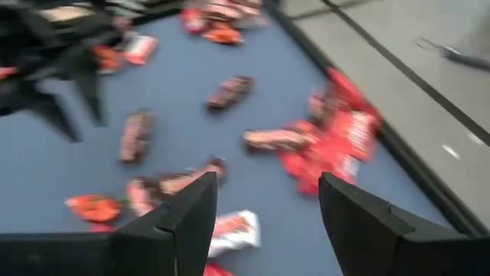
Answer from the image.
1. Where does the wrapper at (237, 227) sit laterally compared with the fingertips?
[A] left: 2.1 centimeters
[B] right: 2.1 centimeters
[A] left: 2.1 centimeters
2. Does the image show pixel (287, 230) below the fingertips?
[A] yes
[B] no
[A] yes
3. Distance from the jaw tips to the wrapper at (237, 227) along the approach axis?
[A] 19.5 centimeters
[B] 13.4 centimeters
[B] 13.4 centimeters
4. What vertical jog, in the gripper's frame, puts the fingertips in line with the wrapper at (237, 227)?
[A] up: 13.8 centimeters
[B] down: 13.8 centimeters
[B] down: 13.8 centimeters
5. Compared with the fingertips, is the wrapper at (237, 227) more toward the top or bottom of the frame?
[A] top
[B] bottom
[B] bottom
